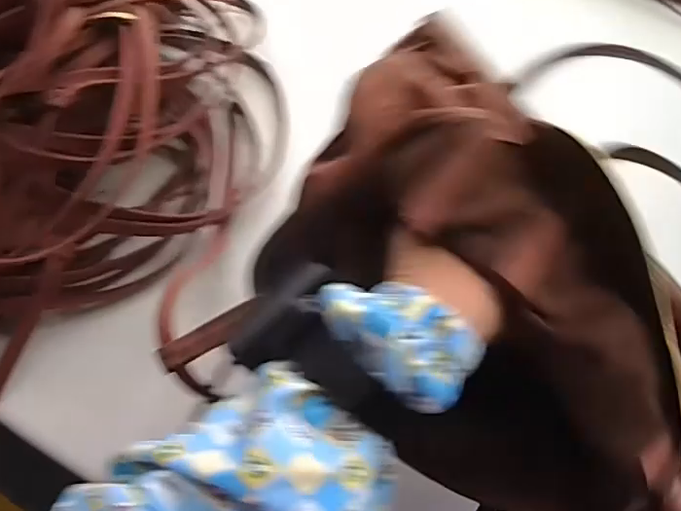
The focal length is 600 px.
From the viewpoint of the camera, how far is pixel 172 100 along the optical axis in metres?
0.582

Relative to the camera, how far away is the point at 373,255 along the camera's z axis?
1.098 feet

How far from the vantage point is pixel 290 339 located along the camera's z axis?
0.300 metres

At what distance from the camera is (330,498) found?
9.98 inches

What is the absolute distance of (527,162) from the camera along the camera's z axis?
0.317 meters

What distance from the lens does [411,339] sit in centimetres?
27.5

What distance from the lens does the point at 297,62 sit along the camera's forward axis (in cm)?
63.6

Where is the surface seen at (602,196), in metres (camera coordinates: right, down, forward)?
(0.148, -0.029, 0.310)

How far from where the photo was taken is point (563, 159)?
12.46 inches

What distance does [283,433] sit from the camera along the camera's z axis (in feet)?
0.858
